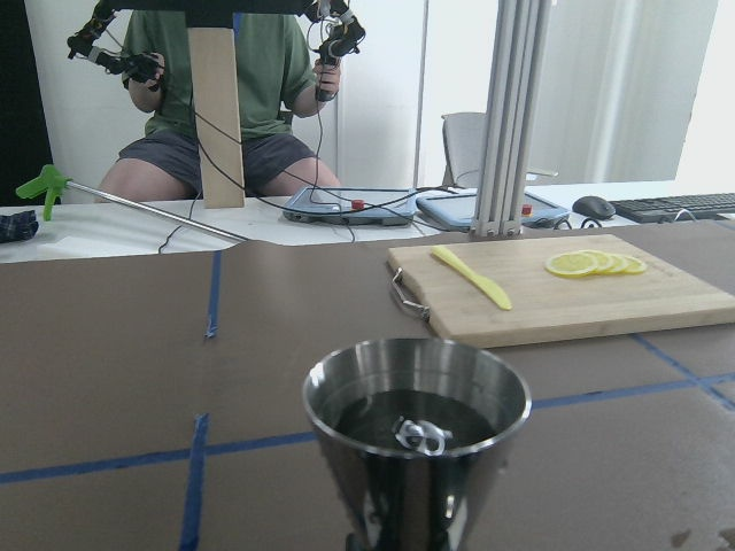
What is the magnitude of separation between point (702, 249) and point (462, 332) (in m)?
0.485

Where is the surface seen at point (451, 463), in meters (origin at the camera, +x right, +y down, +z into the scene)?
(0.025, 0.056, 0.162)

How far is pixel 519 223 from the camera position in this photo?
2.535 feet

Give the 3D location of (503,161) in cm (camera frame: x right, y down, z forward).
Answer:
(18.5, -16.1, 73.2)

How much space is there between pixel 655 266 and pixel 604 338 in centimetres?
18.9

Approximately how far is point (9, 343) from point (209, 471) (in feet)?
0.903

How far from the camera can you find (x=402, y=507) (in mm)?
171

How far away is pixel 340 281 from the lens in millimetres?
628

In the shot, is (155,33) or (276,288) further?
(155,33)

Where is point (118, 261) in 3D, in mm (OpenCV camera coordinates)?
(-316, -22, 677)

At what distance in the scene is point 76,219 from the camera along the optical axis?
1179 mm

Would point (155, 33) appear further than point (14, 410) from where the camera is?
Yes

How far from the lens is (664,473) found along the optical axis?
1.134ft

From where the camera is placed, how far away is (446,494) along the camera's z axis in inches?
6.62

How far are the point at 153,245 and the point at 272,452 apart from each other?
79.1 cm

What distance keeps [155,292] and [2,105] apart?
204.6 centimetres

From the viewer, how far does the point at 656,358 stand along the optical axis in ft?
1.565

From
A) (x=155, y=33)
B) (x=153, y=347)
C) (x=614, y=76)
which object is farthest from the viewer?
(x=614, y=76)

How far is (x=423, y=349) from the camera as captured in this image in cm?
21.6

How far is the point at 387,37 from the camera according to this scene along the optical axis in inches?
99.19

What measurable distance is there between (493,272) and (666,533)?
1.149 feet

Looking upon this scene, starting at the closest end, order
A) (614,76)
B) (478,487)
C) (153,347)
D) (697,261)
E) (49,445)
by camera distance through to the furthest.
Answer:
(478,487) < (49,445) < (153,347) < (697,261) < (614,76)
